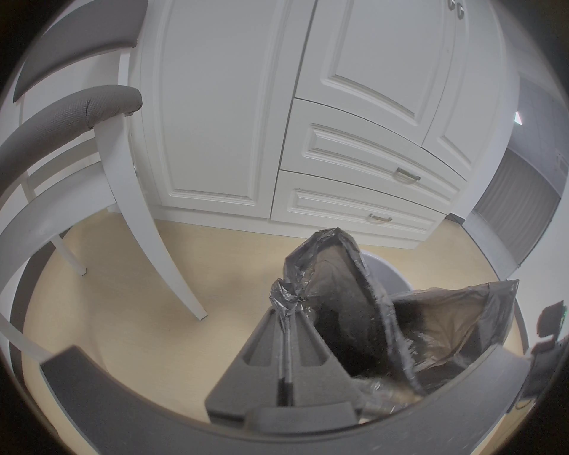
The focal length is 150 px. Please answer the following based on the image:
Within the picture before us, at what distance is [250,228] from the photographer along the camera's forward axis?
0.56m

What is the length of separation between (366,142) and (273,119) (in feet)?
0.80

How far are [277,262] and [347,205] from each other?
0.30 meters

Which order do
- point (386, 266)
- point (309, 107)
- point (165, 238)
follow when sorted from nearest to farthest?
1. point (386, 266)
2. point (309, 107)
3. point (165, 238)

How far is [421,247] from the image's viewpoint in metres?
0.72

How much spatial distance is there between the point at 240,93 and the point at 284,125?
0.415ft

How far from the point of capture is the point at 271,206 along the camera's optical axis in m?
0.49

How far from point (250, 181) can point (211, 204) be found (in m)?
0.16

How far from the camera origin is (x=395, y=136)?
1.053 ft

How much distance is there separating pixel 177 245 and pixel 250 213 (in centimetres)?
27.9

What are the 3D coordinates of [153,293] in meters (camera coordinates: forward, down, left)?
(0.328, 0.186, 0.364)

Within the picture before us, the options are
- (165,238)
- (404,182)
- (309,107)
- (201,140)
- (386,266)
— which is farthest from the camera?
(165,238)

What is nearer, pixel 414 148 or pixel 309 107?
pixel 309 107

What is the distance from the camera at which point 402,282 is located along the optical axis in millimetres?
225

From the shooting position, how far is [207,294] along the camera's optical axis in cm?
37.4

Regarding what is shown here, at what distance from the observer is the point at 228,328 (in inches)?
12.68

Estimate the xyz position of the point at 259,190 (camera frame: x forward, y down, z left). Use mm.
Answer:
(442, -109, 73)

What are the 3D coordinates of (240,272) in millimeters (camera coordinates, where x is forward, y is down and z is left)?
(445, 137, 132)

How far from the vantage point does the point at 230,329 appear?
322 millimetres

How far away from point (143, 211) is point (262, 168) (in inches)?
12.74

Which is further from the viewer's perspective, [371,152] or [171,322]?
[371,152]

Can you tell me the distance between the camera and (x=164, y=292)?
34.1cm

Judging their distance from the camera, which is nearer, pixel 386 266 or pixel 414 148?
pixel 386 266
